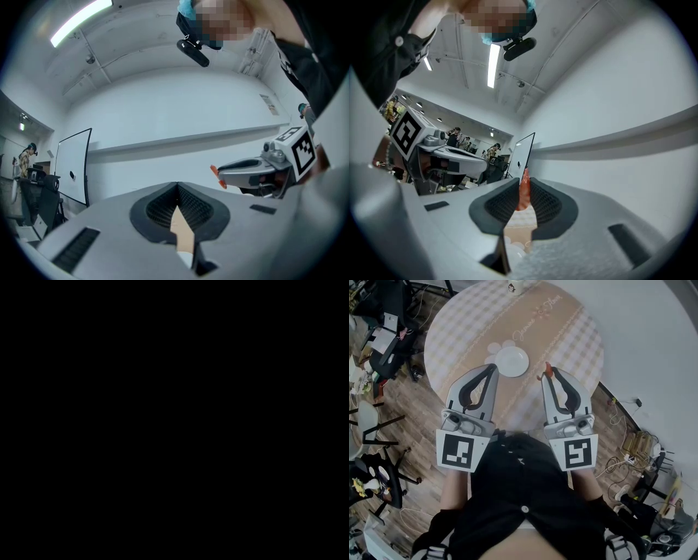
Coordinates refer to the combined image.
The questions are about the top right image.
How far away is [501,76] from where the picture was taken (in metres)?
2.008

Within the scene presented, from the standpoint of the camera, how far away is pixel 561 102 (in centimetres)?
117.7

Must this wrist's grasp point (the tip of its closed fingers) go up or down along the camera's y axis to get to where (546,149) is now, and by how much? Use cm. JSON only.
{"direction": "down", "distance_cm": 12.5}

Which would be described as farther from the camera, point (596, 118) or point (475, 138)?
point (475, 138)

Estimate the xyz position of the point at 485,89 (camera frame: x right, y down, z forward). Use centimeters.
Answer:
(-161.1, -202.4, 299.2)

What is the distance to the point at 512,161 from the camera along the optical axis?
2.019 meters

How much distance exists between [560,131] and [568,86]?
803 mm

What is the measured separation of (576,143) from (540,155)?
2.842 ft

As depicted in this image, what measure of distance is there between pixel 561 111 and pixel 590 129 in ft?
2.004

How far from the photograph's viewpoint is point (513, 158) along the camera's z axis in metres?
2.013

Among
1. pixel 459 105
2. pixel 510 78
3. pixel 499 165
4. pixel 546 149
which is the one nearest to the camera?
pixel 546 149

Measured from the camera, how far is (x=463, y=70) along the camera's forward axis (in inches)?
81.51

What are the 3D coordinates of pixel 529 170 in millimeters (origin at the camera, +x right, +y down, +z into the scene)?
(125, 694, 1714)

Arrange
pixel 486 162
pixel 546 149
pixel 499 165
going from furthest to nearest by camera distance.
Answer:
pixel 499 165
pixel 546 149
pixel 486 162

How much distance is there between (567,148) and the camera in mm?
975

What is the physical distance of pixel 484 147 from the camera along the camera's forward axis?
192.94 inches

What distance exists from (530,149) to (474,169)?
119.9 centimetres

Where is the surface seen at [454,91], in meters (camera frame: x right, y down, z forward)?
(-3.119, -2.093, 2.753)

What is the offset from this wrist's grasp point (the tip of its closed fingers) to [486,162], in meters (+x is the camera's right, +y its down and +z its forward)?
(-0.068, -0.006, 0.046)

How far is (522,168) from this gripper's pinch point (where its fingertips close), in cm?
124.7

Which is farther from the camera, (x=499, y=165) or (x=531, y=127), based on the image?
(x=531, y=127)

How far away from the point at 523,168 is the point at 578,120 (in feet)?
3.260

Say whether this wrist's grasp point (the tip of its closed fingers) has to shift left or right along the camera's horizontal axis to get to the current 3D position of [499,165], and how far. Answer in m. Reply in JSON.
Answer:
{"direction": "left", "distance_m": 0.423}

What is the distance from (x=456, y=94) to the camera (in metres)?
2.784

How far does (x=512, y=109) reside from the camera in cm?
350.7

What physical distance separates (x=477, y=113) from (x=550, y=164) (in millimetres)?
3213

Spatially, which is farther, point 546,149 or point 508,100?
point 508,100
